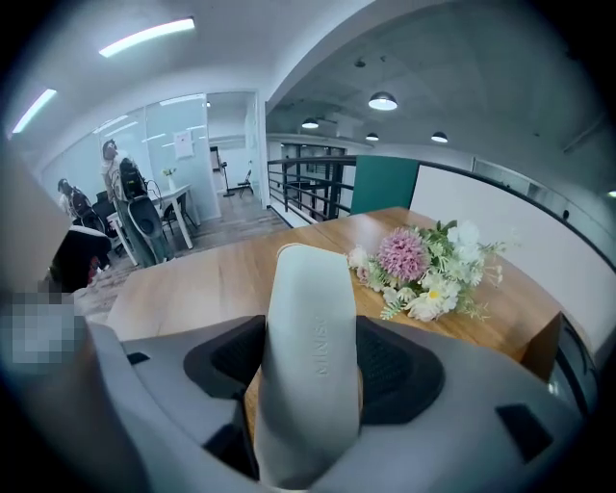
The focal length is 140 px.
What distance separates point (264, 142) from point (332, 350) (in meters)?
3.13

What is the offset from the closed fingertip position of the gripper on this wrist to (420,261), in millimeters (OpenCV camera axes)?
(143, -33, 47)

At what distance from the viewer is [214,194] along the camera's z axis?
94.29 inches

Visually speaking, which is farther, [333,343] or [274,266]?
[274,266]

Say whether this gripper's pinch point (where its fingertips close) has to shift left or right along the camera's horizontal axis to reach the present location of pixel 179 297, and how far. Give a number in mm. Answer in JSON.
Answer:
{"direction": "left", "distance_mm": 213}

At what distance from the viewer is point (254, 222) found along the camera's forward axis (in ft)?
7.78

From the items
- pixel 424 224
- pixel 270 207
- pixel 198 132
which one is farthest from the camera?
pixel 270 207

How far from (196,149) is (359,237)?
10.033 ft

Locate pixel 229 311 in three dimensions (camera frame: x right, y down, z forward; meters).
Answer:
(-0.112, 0.093, 0.180)

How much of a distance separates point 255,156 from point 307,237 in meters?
3.15

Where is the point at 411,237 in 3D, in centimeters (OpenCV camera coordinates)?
(12.9, -1.0, 16.2)

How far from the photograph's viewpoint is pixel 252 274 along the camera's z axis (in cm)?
24.5

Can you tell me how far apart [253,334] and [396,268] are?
0.17m

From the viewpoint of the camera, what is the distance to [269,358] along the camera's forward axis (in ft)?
0.25

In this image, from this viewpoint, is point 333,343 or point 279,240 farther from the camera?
point 279,240

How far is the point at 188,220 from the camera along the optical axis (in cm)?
221.0

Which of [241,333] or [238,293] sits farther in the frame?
[238,293]

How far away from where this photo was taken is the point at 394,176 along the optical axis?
2.094 ft

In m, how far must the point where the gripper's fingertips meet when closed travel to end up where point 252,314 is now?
0.11

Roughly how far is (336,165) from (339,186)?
0.18 meters

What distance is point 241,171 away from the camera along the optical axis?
4.37 metres

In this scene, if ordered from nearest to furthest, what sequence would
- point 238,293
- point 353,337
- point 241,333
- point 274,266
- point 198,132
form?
point 241,333 < point 353,337 < point 238,293 < point 274,266 < point 198,132

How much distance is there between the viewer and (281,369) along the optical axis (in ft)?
0.24

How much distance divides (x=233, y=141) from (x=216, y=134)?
59.4cm

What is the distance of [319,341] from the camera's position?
0.08 m

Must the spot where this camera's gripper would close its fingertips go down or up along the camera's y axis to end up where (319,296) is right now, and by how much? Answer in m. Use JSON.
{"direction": "up", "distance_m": 0.019}

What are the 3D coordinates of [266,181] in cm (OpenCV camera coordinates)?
(-87.6, -129.1, 273.6)
